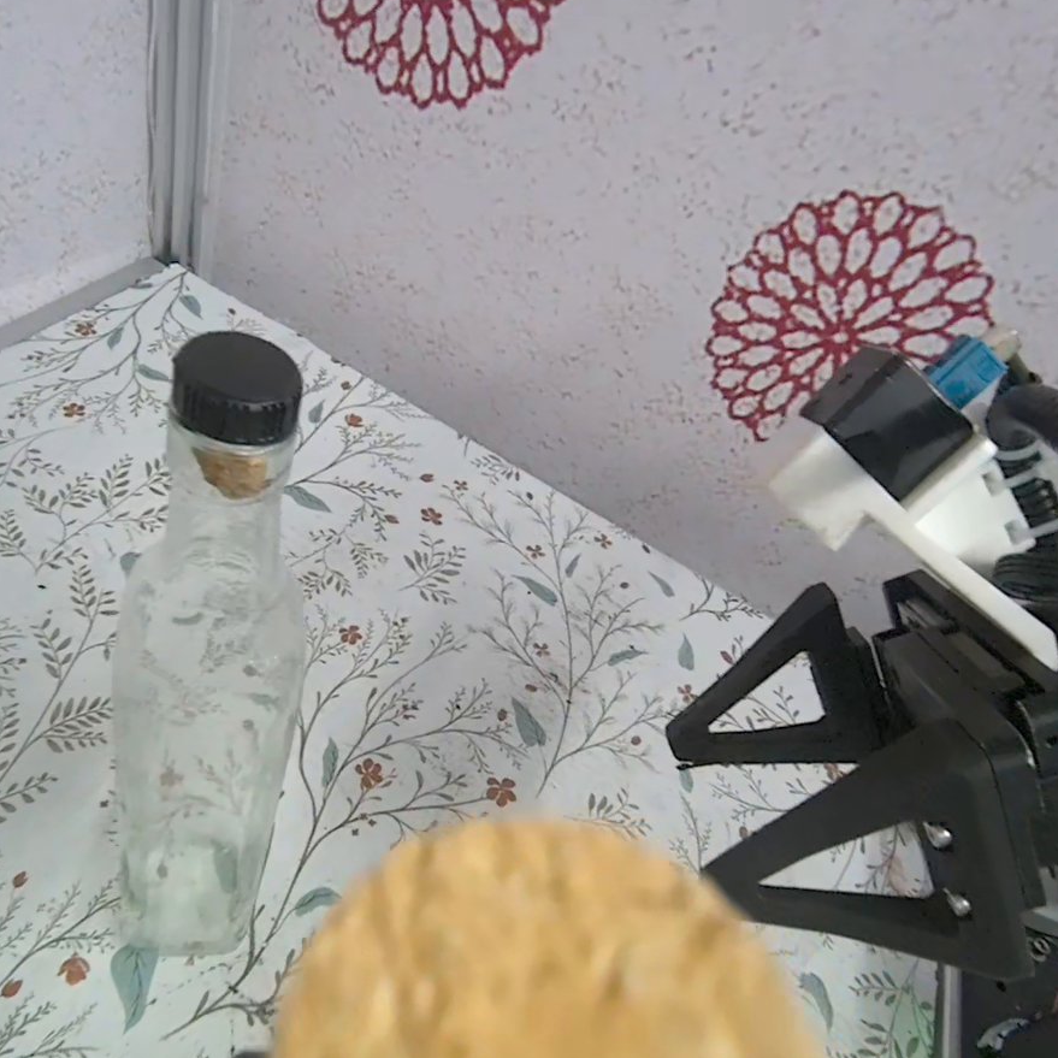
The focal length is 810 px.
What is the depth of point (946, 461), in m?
0.193
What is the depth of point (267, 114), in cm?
63.2
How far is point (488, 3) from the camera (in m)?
0.525
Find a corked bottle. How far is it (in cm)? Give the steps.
Position in the image: (207, 636)
Opposite edges: (117, 643), (305, 643)
Apparent span = 305 − 117 = 188 px
True span ≈ 5.3 cm
Distance from the camera = focal length × true span ÷ apparent span = 810 × 5.3 ÷ 188 = 22.8 cm
